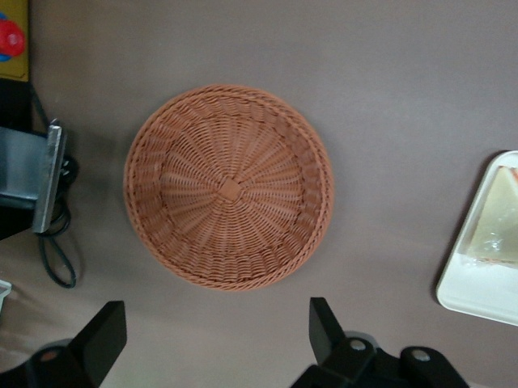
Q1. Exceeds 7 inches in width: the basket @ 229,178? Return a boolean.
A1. True

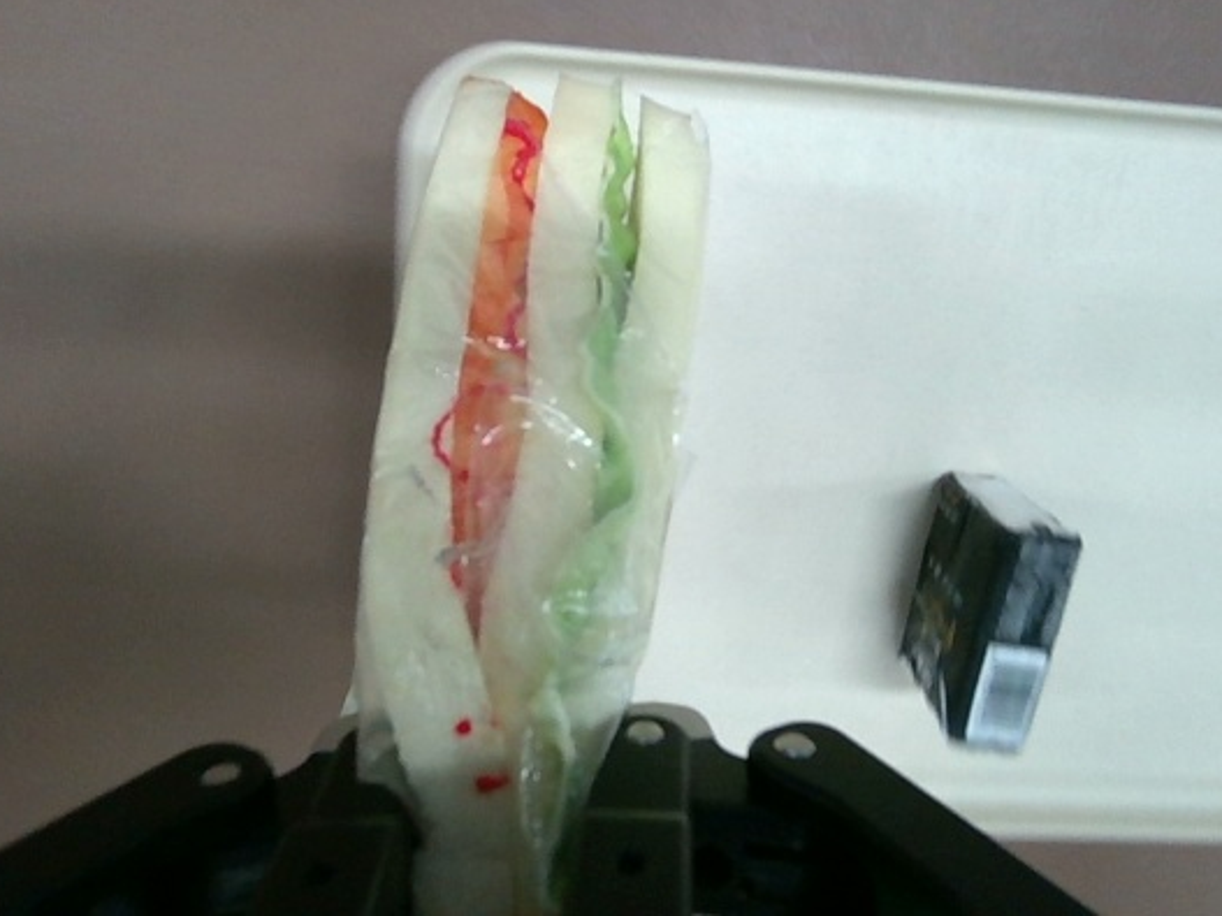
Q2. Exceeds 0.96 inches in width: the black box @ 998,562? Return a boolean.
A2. True

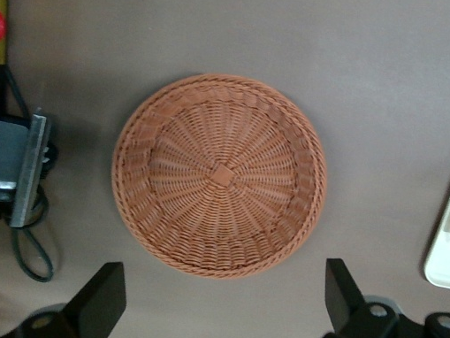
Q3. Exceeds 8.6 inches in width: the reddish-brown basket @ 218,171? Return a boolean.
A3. True

